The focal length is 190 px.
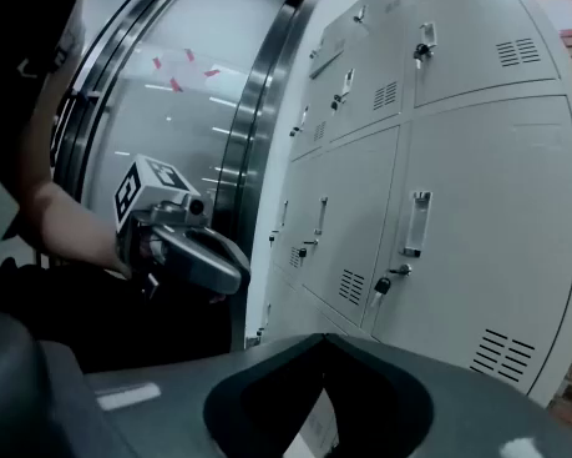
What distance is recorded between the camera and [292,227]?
2.273 feet

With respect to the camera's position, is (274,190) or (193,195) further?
(274,190)

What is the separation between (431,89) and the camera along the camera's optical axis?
0.253m

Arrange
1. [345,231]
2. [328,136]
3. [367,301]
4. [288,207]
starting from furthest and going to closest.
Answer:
[288,207], [328,136], [345,231], [367,301]

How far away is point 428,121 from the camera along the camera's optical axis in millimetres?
262

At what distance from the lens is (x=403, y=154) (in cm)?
30.5

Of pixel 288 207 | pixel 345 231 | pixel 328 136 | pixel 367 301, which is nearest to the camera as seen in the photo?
pixel 367 301

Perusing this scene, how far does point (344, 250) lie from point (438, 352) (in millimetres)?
281

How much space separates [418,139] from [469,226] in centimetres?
18.9

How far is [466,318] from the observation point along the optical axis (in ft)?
0.528

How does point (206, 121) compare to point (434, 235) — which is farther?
point (206, 121)

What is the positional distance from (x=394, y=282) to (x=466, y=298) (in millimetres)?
124

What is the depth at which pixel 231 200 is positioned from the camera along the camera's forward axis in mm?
891

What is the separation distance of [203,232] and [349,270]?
11.68 inches

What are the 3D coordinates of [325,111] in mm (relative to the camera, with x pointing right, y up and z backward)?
(123, 415, -607)

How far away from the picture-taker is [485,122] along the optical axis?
0.170 metres

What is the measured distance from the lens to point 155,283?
20.3cm

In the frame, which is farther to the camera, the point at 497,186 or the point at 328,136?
the point at 328,136

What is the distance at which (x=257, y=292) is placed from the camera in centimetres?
85.8

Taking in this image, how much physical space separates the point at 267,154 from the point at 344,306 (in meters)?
0.698

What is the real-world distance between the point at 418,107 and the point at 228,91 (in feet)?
3.018

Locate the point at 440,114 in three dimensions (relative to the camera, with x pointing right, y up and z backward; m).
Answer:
(0.258, 0.217, -0.240)

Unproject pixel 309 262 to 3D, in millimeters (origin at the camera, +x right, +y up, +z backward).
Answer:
(68, -99, -545)
